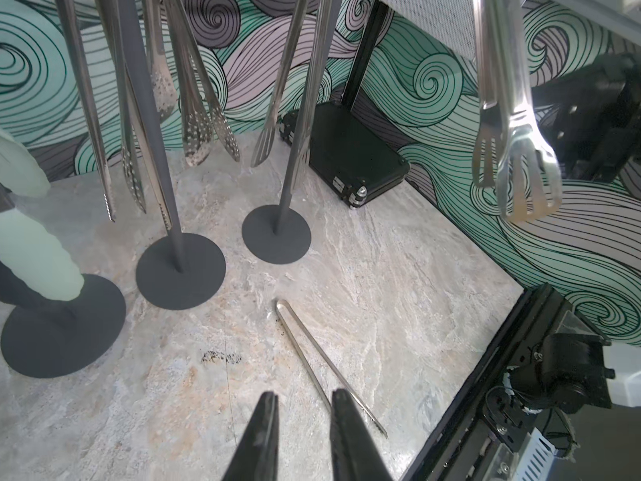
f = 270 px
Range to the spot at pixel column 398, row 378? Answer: 45.2 centimeters.
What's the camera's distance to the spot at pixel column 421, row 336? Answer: 51.0 centimeters.
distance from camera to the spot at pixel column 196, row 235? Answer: 49.2 centimeters.
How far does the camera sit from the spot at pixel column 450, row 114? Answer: 71.5 centimeters.
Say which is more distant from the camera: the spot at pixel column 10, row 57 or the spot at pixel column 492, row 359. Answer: The spot at pixel column 492, row 359.
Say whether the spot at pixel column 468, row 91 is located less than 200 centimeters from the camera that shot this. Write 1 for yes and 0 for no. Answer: 1
